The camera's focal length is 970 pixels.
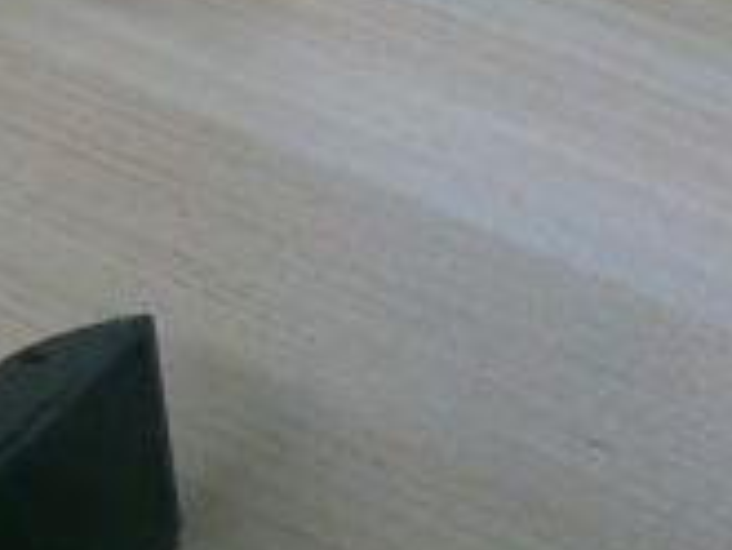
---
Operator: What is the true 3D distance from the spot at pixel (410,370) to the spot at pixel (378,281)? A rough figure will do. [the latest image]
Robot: About 0.01 m.
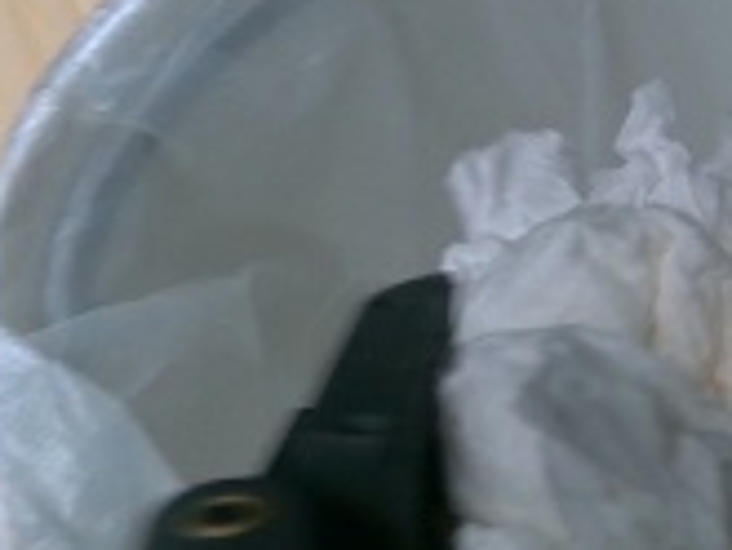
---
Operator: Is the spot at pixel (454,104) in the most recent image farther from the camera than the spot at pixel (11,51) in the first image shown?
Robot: Yes.
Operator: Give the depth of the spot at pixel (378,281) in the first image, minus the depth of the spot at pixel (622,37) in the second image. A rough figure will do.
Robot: -0.08 m.
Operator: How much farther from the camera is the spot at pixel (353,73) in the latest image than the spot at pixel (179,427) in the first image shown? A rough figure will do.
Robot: 0.07 m.
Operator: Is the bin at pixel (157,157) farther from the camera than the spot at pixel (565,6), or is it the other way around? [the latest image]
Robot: The spot at pixel (565,6).
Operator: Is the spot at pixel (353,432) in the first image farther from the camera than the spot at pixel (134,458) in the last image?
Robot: No.
